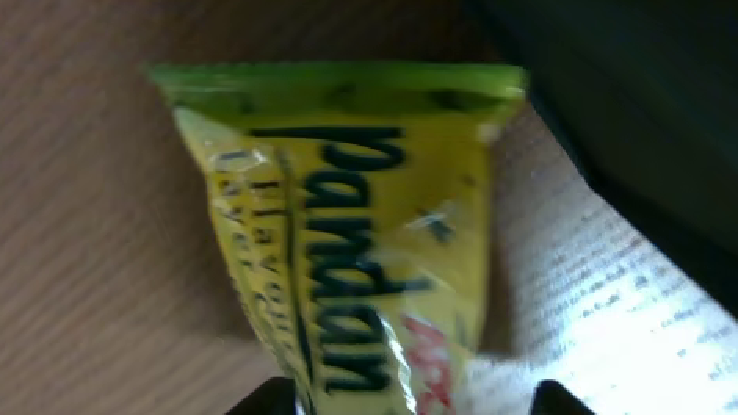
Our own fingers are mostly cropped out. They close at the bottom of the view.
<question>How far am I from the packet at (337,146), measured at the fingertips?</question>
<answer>5.1 cm</answer>
